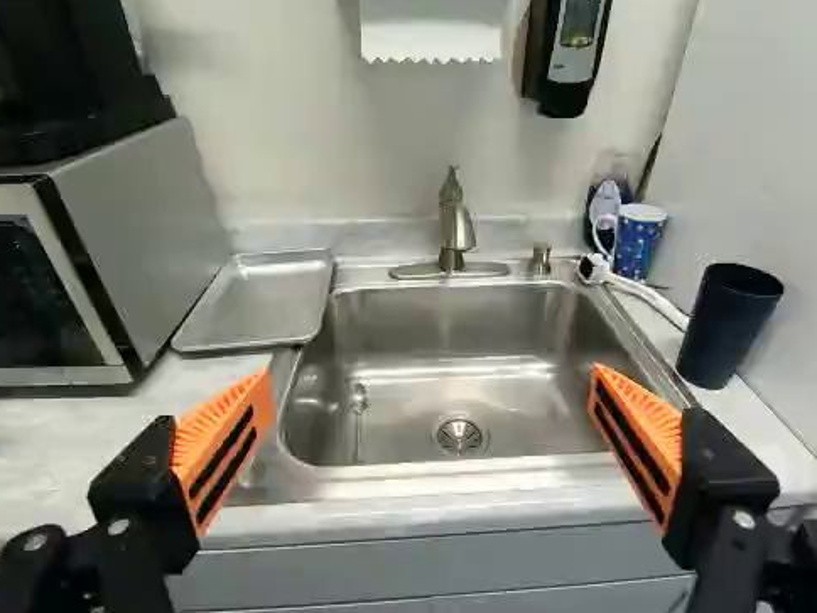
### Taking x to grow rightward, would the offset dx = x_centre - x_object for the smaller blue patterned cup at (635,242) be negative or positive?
negative

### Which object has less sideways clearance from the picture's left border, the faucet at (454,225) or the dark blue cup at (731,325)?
the faucet

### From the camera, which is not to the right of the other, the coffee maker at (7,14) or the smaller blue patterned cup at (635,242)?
the coffee maker

